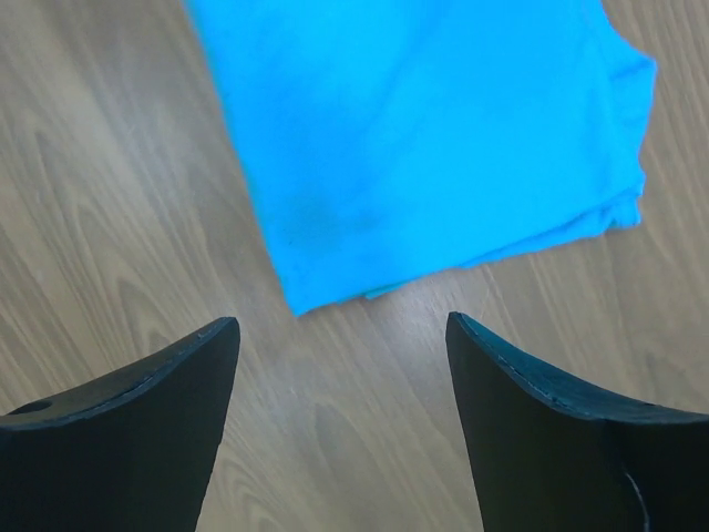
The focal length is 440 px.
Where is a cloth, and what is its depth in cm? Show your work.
Location: (417, 137)
Edges: (240, 158), (637, 52)
Size in the image = sqrt((637 - 240)^2 + (158 - 52)^2) = 411 px
Physical size: about 22.5 cm
Depth = focal length * physical size / size in the image = 440 * 22.5 / 411 = 24.1 cm
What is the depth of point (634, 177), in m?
0.232
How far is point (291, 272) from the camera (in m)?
0.239
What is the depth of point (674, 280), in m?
0.269
